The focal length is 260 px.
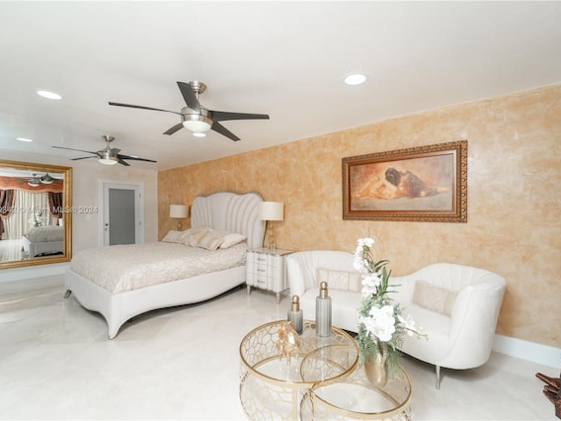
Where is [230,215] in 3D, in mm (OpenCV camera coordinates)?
(-941, 105, 4920)

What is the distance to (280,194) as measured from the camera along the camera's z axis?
13.8 feet

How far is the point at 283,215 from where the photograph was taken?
420 cm

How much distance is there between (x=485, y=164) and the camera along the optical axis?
2.47 meters

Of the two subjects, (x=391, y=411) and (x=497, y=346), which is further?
(x=497, y=346)

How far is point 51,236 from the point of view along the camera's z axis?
5.35 meters

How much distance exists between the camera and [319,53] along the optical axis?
1781 millimetres

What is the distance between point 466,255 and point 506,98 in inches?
61.2

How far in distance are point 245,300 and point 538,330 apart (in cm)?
330

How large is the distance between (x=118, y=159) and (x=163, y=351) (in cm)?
294

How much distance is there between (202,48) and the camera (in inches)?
68.5

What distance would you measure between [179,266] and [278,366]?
195 centimetres

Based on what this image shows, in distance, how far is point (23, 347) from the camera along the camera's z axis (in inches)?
101

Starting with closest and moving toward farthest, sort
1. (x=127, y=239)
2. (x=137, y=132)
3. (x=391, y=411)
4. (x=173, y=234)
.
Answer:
1. (x=391, y=411)
2. (x=137, y=132)
3. (x=173, y=234)
4. (x=127, y=239)

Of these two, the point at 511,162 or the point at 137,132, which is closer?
the point at 511,162

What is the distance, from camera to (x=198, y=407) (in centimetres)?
178

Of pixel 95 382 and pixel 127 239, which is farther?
pixel 127 239

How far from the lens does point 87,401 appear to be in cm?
185

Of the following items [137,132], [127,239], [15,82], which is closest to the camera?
[15,82]

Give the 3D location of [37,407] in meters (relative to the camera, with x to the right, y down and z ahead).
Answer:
(-1.65, 1.34, 1.79)

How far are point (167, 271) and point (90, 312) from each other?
4.08 ft

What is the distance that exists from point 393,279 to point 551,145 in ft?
6.03

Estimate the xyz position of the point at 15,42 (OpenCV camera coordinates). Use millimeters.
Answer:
(-1733, -1096, 1731)
